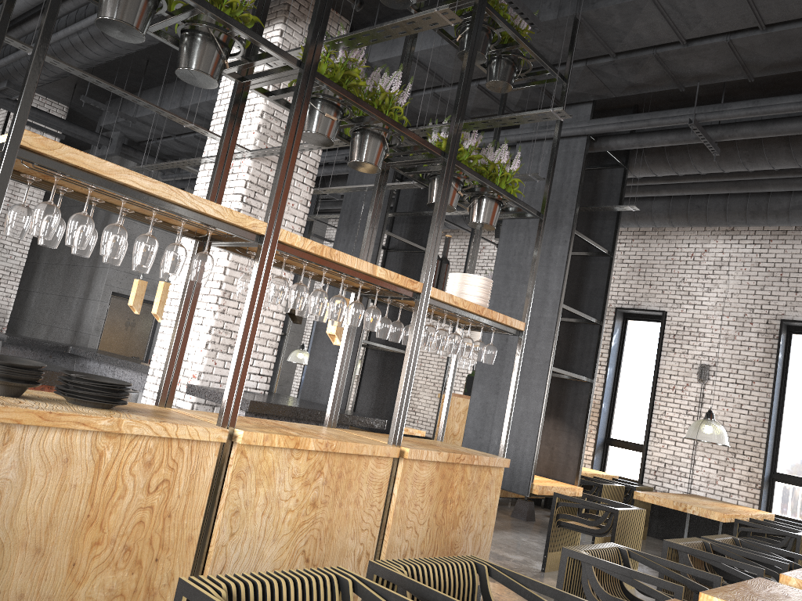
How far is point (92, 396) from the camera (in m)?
3.024
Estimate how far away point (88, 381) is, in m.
3.029
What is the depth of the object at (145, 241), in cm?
337.6
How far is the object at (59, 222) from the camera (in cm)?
305.4
